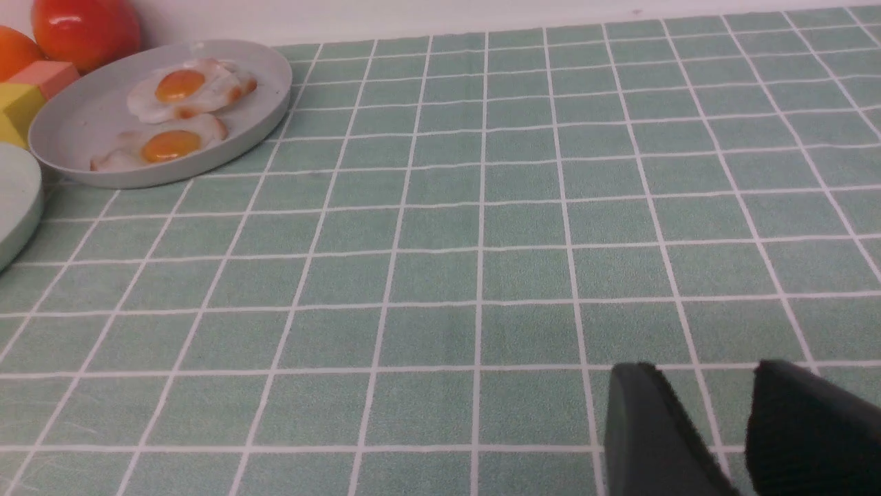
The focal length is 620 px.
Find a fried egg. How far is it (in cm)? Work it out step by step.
Position in the image: (203, 85)
Opposite edges: (127, 106), (249, 73)
Span in pixels = √((249 - 127)² + (106 - 73)²) = 126 px
Physical span ≈ 9.6 cm
Distance from the camera = focal length × physical span / span in pixels = 620 × 9.6 / 126 = 47.2 cm
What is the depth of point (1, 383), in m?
0.306
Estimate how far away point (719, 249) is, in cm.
32.7
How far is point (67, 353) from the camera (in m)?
0.316
